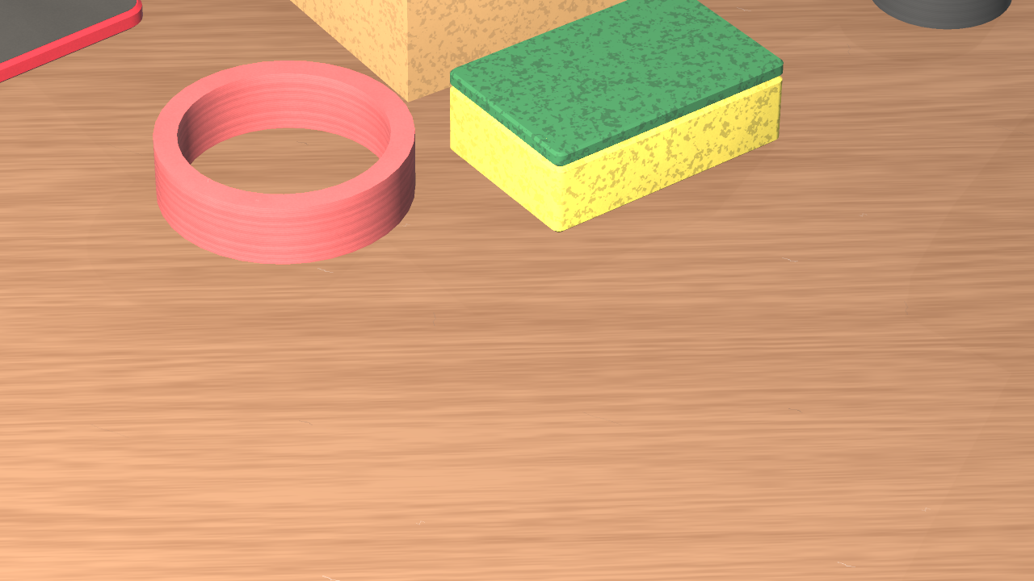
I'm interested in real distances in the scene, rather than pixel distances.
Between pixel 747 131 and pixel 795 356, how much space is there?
0.119 m

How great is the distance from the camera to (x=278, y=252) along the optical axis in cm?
131.4

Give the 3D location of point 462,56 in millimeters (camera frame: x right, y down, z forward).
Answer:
(-20, -87, 1403)

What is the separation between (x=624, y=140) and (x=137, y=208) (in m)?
0.175

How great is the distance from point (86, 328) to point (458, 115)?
163 millimetres

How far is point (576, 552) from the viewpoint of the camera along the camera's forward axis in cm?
119.5

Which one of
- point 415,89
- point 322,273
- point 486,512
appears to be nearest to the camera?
point 486,512

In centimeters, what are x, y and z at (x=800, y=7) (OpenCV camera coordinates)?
(10.9, -10.9, 145.3)

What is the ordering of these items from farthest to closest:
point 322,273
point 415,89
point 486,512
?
1. point 415,89
2. point 322,273
3. point 486,512

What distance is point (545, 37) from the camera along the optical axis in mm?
1370

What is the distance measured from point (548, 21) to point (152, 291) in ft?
0.678

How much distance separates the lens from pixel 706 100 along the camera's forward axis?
4.405 feet

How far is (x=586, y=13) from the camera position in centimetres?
142.9

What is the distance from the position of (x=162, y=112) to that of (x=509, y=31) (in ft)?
0.466

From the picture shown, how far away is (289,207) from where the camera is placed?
1303 mm

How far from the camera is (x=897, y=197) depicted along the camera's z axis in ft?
4.438

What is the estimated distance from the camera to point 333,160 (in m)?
1.368

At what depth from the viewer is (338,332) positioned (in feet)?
4.219

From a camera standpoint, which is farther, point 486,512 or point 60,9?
point 60,9

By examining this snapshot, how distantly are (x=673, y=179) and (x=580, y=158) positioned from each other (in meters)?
0.050

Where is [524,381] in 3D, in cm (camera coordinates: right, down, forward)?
(0.3, 3.1, 126.5)

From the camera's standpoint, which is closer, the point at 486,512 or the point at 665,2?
the point at 486,512

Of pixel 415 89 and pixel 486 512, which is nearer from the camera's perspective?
pixel 486 512
